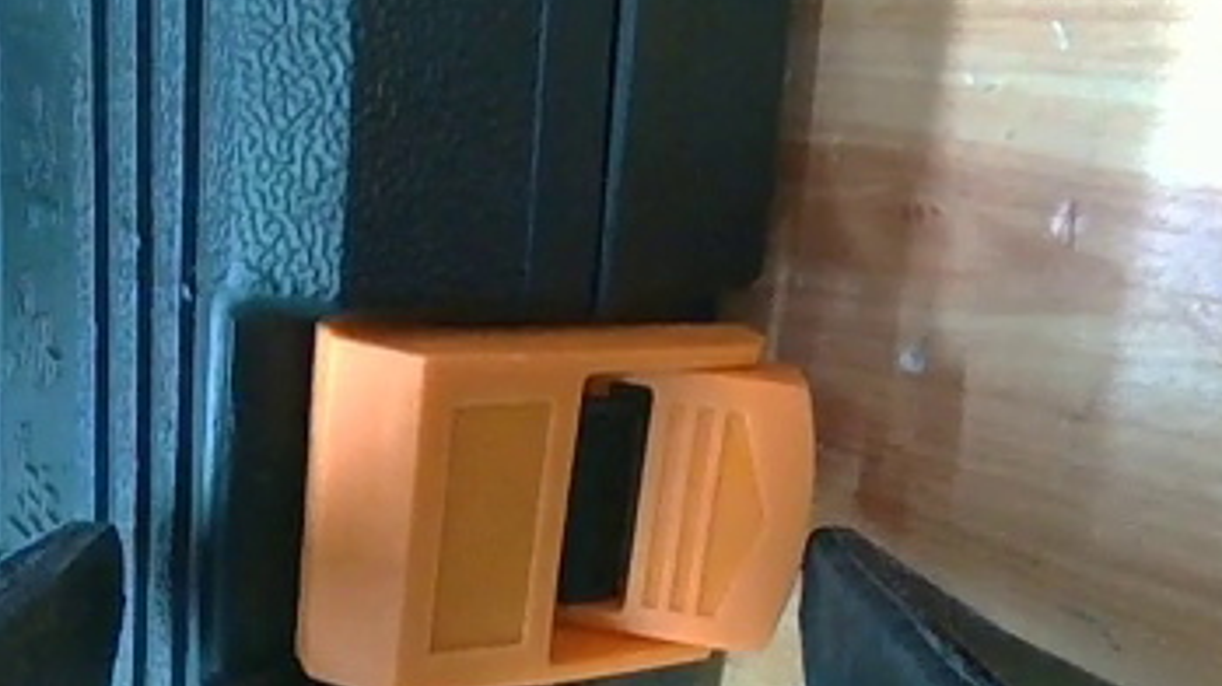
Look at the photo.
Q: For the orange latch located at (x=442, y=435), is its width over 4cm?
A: Yes.
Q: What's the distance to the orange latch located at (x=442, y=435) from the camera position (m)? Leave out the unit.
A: 0.127
